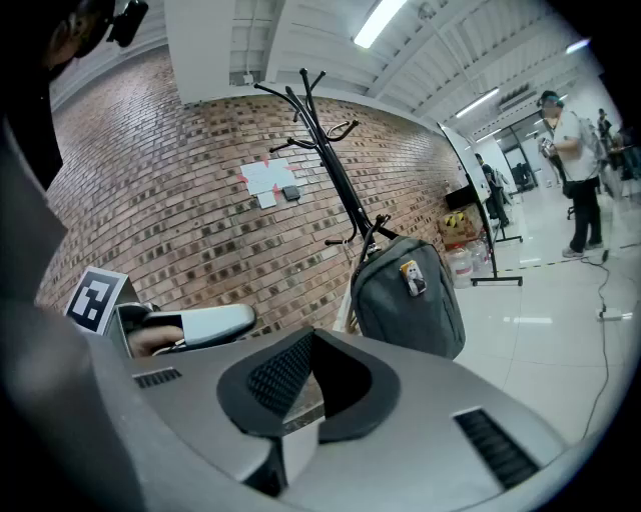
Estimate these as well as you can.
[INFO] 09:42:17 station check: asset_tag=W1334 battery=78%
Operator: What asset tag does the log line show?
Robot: It shows W1334
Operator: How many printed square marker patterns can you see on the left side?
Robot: Just one
Operator: which one closer to camera, the rack at (327, 150) or pixel (268, 241)?
Robot: the rack at (327, 150)
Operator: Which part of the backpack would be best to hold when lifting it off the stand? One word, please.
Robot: Handle
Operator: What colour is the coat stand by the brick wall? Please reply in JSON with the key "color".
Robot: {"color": "black"}
Operator: Can you tell me which is farther away, pixel (311, 182) or pixel (232, 300)?
Robot: pixel (311, 182)
